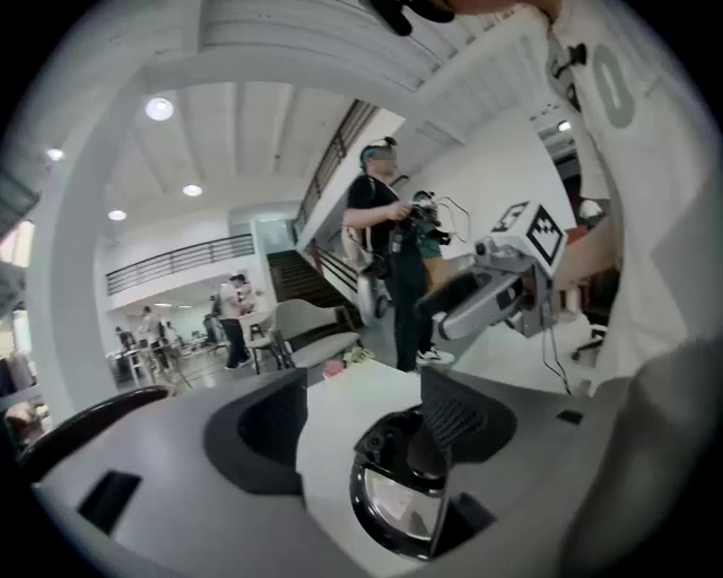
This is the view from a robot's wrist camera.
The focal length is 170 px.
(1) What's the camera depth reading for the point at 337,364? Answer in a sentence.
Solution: It's 0.45m away.
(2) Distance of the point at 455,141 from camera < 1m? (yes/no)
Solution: No
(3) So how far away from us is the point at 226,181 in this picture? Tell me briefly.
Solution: Close to 4.49m.
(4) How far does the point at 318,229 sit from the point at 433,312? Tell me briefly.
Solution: ~4.37m
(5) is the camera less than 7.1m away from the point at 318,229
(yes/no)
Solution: Yes
